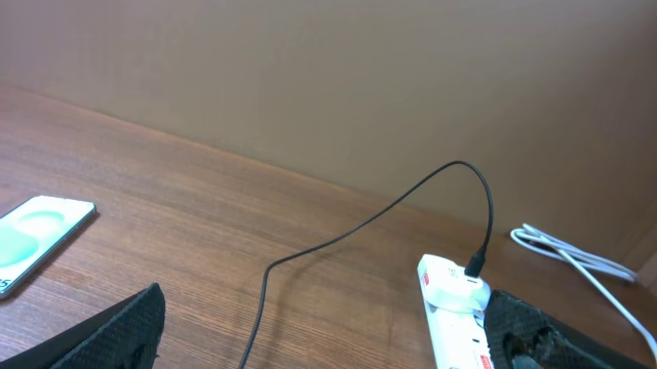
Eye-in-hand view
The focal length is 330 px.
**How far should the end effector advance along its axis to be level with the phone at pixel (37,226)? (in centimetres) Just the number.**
21

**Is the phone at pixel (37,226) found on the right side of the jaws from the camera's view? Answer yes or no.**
No.

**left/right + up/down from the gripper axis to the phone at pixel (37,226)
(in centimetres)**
left 30 / down 11

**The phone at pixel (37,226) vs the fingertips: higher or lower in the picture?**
Higher.

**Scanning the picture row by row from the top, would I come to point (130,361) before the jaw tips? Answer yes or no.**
No.

